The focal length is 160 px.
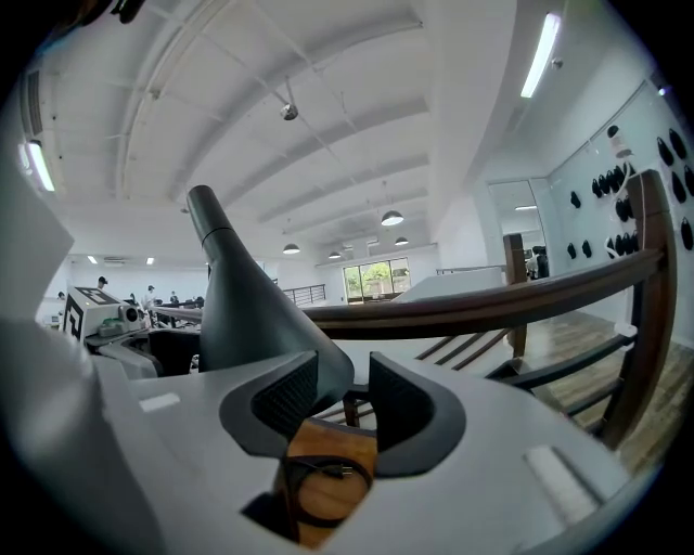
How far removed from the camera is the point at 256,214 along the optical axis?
16.054ft

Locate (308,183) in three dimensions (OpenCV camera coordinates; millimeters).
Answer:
(-915, -2346, 3960)

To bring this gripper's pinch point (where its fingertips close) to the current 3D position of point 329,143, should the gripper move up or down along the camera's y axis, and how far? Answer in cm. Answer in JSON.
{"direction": "up", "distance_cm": 258.2}

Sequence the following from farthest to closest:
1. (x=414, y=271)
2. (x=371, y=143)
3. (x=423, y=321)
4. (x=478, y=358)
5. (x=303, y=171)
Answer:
1. (x=414, y=271)
2. (x=303, y=171)
3. (x=371, y=143)
4. (x=478, y=358)
5. (x=423, y=321)

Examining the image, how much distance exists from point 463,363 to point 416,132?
398.5 cm

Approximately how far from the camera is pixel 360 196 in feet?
15.39

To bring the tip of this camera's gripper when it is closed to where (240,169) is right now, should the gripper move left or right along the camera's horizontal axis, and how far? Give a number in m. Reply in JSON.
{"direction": "left", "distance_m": 2.281}

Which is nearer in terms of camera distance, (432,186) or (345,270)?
(432,186)

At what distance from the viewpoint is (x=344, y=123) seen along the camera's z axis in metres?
2.33

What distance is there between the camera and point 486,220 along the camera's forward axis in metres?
2.10

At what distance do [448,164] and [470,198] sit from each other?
71.1cm

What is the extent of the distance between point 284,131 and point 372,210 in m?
3.63

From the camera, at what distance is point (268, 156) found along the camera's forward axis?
9.265 feet

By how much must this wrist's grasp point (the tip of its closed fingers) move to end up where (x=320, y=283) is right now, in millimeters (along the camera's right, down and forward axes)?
(-1002, 428, 7050)

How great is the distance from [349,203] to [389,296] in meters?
3.94

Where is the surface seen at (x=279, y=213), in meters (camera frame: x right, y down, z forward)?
(-2.027, -1.891, 4.829)

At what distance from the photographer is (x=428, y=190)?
172.73 inches

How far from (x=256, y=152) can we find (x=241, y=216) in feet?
8.64

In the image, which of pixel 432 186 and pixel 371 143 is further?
pixel 432 186

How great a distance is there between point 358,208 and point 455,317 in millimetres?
5392

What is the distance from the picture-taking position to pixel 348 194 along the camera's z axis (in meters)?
4.50

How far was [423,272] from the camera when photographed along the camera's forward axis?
6.30 m

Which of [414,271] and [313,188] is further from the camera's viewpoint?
[414,271]

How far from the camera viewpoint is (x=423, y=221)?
628.1 centimetres

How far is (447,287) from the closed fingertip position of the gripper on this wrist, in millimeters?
1792

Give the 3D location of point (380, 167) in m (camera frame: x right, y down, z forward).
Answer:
(0.923, -2.636, 3.638)

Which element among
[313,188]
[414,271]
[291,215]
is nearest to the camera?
[313,188]
